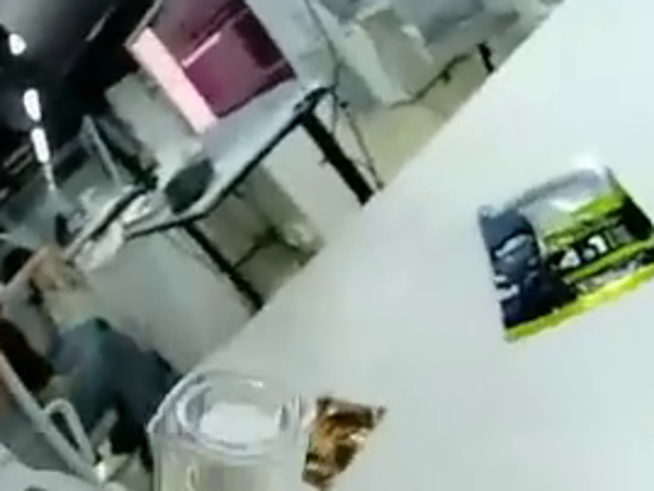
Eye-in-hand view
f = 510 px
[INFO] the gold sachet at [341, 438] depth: 30.6 centimeters.
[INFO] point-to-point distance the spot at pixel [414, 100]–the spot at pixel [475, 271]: 326.0 centimeters.
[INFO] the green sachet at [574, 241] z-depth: 31.1 centimeters.
